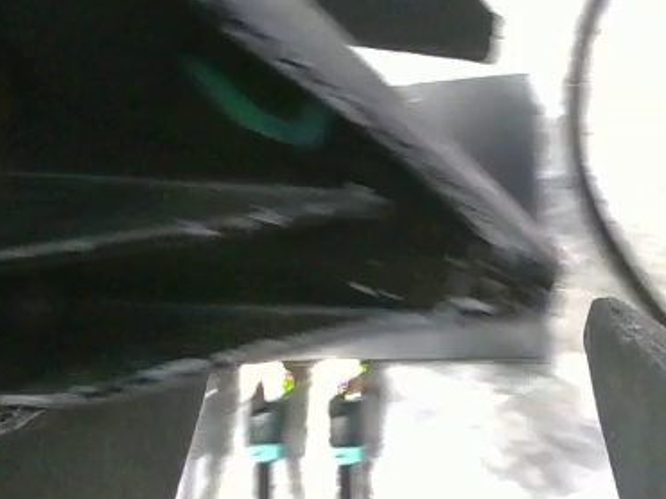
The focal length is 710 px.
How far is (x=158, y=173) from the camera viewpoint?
0.085 m

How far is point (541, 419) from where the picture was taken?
237 mm

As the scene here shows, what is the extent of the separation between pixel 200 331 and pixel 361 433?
0.161m

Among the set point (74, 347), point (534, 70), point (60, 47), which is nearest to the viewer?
point (60, 47)

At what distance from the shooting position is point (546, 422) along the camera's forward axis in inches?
9.30

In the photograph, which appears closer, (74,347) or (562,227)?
(74,347)

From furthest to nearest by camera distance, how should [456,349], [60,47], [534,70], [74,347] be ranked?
[534,70] > [456,349] > [74,347] > [60,47]

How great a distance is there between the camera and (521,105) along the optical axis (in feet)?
0.775

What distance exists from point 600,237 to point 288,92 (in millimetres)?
193

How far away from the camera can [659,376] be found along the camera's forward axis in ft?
0.318

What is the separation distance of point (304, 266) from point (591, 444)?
0.572ft

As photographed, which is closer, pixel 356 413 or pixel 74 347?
pixel 74 347

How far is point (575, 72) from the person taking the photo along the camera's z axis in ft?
0.845

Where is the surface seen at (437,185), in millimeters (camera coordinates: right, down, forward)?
(13, -8, 87)

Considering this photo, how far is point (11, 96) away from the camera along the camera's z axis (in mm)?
78

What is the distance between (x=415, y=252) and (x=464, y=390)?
0.548 feet

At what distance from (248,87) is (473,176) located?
3.3 cm

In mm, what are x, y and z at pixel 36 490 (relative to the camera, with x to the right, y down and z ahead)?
(-35, 29, 89)

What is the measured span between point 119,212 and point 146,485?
56 millimetres

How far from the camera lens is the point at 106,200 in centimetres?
8.5

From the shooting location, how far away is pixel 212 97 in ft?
0.256

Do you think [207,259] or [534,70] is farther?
[534,70]

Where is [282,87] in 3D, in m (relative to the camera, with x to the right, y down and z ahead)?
(-0.005, -0.017, 0.077)
